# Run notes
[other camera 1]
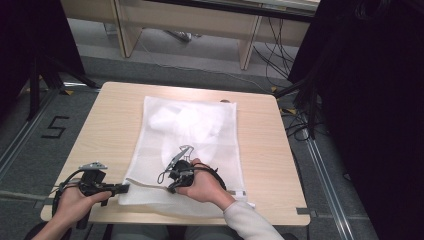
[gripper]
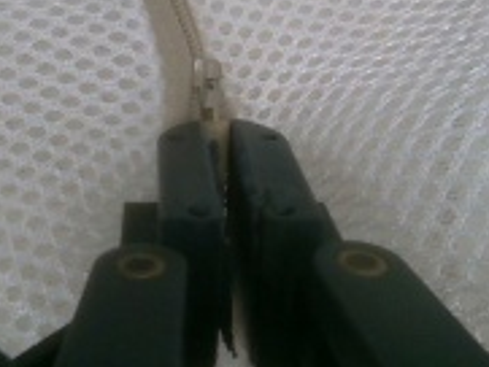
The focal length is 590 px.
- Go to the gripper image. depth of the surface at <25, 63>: 0.095 metres
